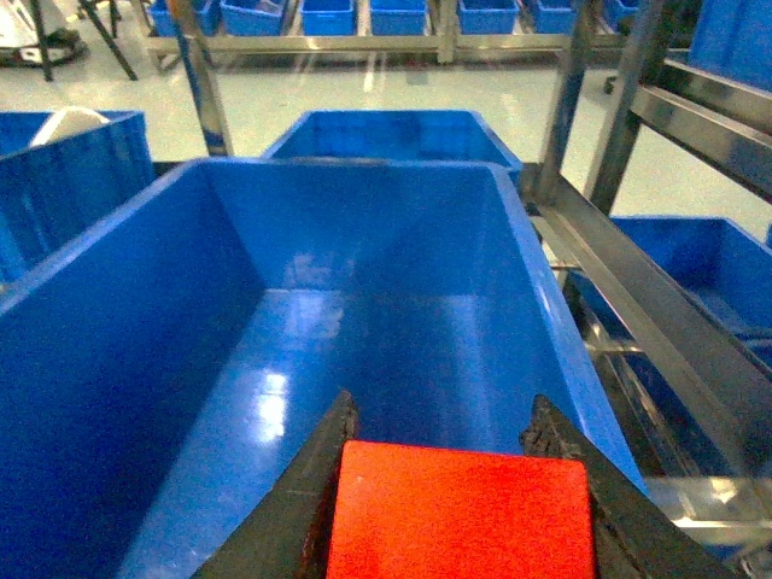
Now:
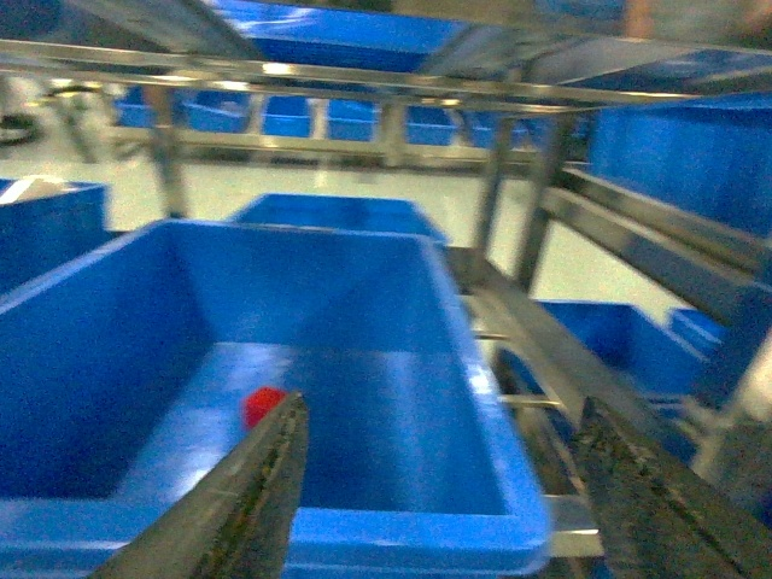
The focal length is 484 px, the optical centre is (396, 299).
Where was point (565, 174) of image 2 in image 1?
[661, 67]
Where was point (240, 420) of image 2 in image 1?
[297, 385]
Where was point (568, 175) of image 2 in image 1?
[665, 68]
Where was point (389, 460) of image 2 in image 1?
[458, 431]
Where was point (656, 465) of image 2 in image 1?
on the gripper
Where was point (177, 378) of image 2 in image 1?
[229, 333]
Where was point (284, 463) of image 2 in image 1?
on the gripper
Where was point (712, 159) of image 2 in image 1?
out of view
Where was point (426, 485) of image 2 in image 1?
hidden
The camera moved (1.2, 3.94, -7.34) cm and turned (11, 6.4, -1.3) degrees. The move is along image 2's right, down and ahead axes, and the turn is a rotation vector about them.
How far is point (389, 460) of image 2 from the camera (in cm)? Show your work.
In image 1: (458, 431)
Lens distortion: small
Corrected for the turn = (458, 431) rotated by (-11, -6.4, 1.3) degrees = (402, 537)
Parallax in y = 537 - 460 = 77 px
Pixels from centre = 537 - 299 = 238 px
Depth = (focal length · move down - pixels from centre · move ahead) / parallax = (484 · 3.94 - 238 · (-7.34)) / 77 = (1906.96 - (-1746.92)) / 77 = 3653.88 / 77 = 47.5 cm
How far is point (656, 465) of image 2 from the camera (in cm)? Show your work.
In image 1: it moves with the camera, so can't triangulate
Depth ≈ 8.0 cm
